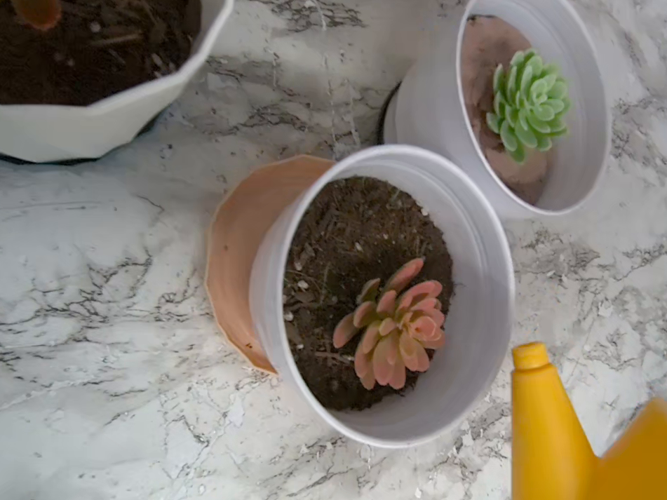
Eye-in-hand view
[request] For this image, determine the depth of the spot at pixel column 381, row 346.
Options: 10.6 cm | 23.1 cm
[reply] 23.1 cm
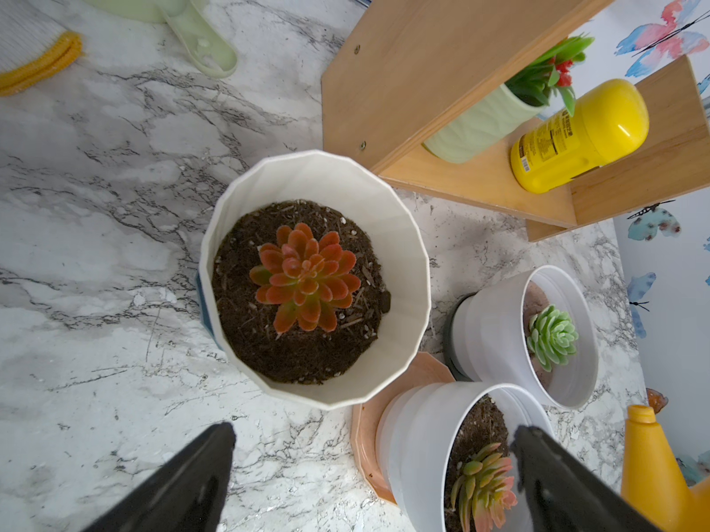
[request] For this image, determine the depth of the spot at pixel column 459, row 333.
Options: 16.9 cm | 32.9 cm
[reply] 32.9 cm
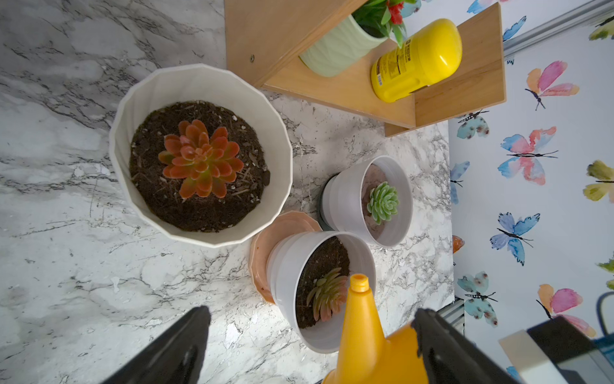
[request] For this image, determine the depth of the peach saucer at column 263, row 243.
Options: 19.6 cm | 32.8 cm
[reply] 32.8 cm
